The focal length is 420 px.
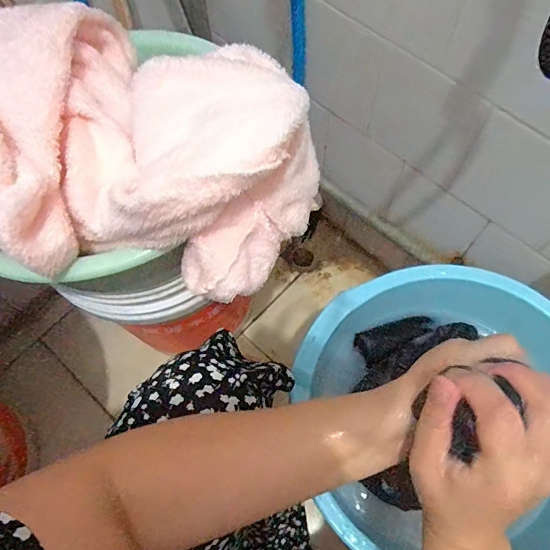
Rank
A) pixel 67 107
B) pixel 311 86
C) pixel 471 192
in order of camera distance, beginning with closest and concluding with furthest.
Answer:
pixel 67 107, pixel 471 192, pixel 311 86

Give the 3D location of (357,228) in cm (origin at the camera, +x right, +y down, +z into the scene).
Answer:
(17.9, -9.2, 92.9)

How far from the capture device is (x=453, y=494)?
8.78 inches

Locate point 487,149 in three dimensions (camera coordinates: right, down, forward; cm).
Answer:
(25.7, -14.6, 53.3)

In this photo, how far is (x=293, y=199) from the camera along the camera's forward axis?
40.7 cm

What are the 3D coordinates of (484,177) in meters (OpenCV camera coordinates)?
(0.272, -0.122, 0.567)

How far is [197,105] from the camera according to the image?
331mm

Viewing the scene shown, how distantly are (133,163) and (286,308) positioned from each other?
0.57 m

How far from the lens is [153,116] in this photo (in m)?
0.35

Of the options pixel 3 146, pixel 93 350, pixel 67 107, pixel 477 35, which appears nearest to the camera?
pixel 3 146

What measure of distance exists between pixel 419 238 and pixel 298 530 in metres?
0.51

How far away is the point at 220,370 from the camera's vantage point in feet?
1.16

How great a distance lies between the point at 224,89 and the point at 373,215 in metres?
0.45

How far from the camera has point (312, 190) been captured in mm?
449

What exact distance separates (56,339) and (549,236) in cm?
91.8

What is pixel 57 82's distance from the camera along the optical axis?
0.36 meters

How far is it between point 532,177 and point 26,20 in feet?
1.76

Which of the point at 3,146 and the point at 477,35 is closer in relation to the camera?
the point at 3,146

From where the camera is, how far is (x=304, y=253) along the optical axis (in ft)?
3.03

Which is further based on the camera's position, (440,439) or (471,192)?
(471,192)

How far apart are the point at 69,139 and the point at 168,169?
12.7 centimetres

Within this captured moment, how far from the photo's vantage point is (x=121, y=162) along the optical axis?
0.37 meters

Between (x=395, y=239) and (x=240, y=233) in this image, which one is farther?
(x=395, y=239)
